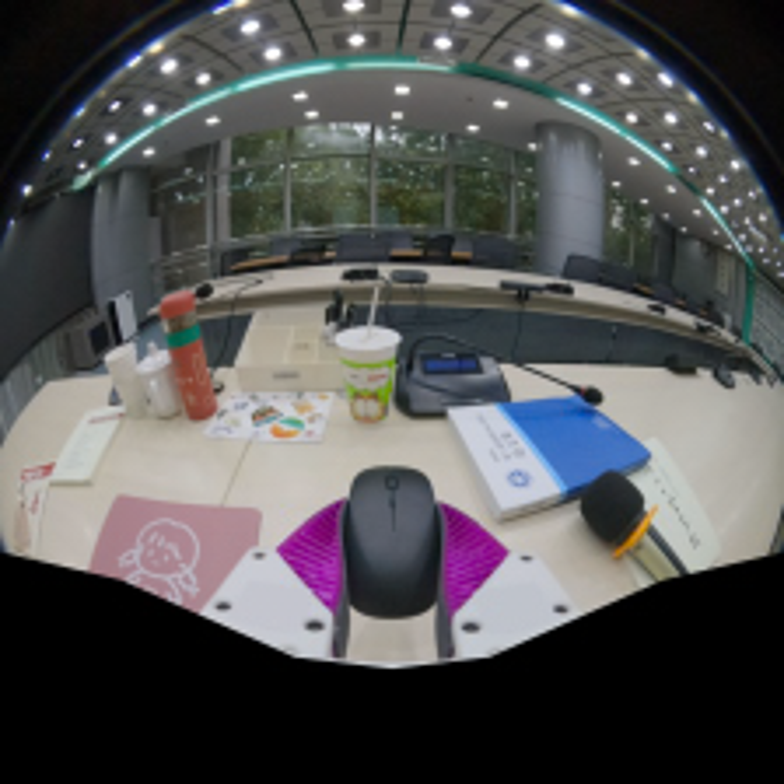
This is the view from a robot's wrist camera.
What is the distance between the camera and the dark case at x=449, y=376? The depth is 52.7 centimeters.
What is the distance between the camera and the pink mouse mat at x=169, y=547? The depth is 24.4 centimeters.
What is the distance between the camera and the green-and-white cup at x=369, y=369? The depth is 41.4 centimeters.
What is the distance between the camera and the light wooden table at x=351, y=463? The depth is 39.8 centimeters.
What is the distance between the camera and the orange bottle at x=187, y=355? The depth is 41.4 centimeters.
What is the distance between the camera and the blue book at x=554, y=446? The depth is 38.5 centimeters.
